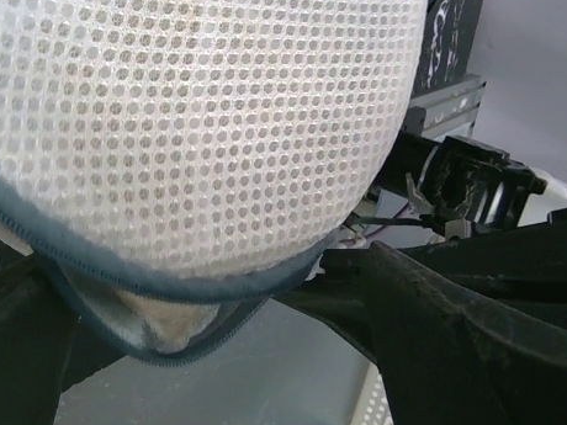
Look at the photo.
[request] Looking at this photo, what's the depth of the spot at 126,60? No need to be exact. Write numbers in words.
[reply] ten centimetres
[request] Estimate depth: the spot at 84,174. No need to be exact. Write numbers in words.
[reply] ten centimetres
[request] Estimate depth: the spot at 376,286. No need to be exact. Write numbers in words.
[reply] fourteen centimetres
[request] What's the depth to the spot at 444,90? No need to be exact. Write numbers in words.
[reply] sixty-six centimetres
